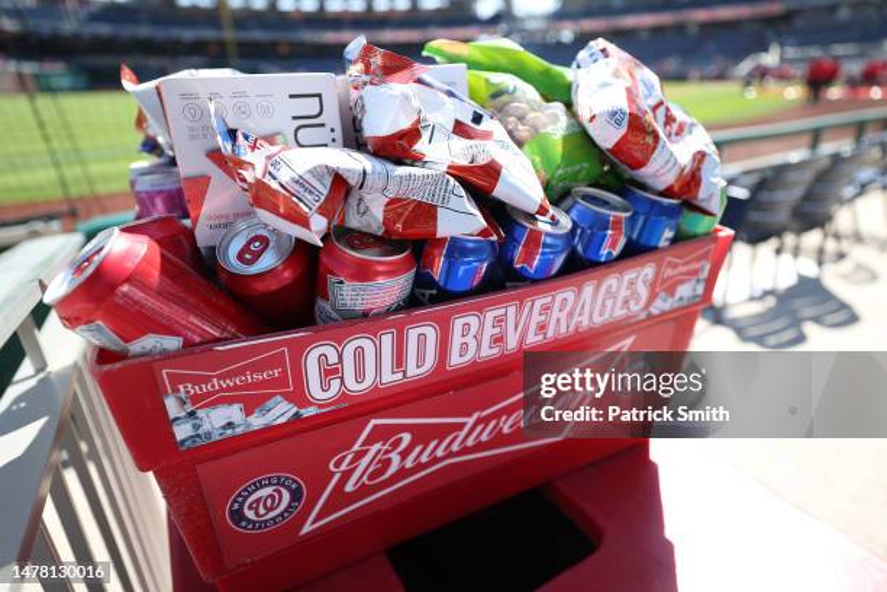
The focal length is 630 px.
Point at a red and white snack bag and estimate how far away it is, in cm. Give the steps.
Position in the image: (344, 190)
Opposite edges: (225, 158), (494, 234)
Size in the image = sqrt((494 - 225)**2 + (234 - 158)**2) = 280 px
Actual size ~ 19.5 cm
Depth = focal length * actual size / size in the image = 630 * 19.5 / 280 = 43.9 cm
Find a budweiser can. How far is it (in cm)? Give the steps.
Position in the image: (142, 298)
Opposite edges: (55, 277), (261, 327)
Size in the image = sqrt((261 - 55)**2 + (327 - 277)**2) = 212 px
Actual size ~ 13.7 cm
Depth = focal length * actual size / size in the image = 630 * 13.7 / 212 = 40.7 cm
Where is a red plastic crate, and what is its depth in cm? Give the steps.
Position in the image: (392, 417)
Opposite edges: (165, 495), (709, 295)
Size in the image = sqrt((709 - 165)**2 + (495 - 295)**2) = 580 px
Actual size ~ 45.9 cm
Depth = focal length * actual size / size in the image = 630 * 45.9 / 580 = 49.9 cm
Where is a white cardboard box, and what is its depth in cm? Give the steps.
Position in the image: (261, 116)
Opposite edges: (177, 160), (461, 64)
Size in the image = sqrt((461 - 177)**2 + (160 - 64)**2) = 300 px
Actual size ~ 23.6 cm
Depth = focal length * actual size / size in the image = 630 * 23.6 / 300 = 49.6 cm
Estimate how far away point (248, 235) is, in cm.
48.3
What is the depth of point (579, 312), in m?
0.540
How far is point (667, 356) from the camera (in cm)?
64.8
